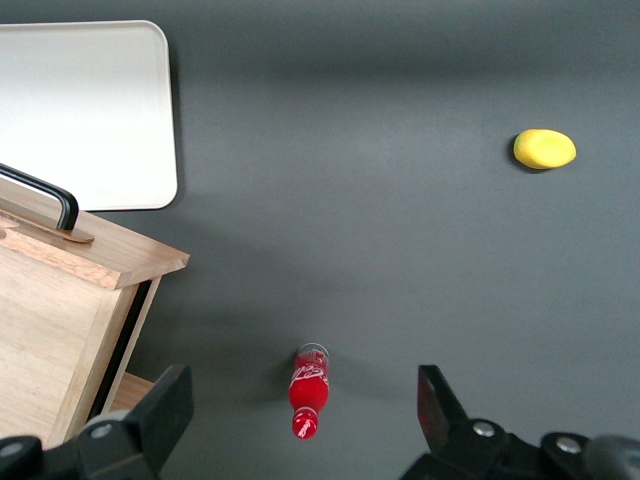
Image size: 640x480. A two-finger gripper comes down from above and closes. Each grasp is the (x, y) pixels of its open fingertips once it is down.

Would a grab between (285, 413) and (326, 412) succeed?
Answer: Yes

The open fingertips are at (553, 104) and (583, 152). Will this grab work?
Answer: No

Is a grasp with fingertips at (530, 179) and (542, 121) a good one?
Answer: Yes

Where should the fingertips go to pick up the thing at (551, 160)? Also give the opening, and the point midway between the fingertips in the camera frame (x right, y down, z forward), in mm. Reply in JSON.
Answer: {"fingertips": [[534, 175], [544, 126]], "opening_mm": 72, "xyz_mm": [317, -132, 564]}

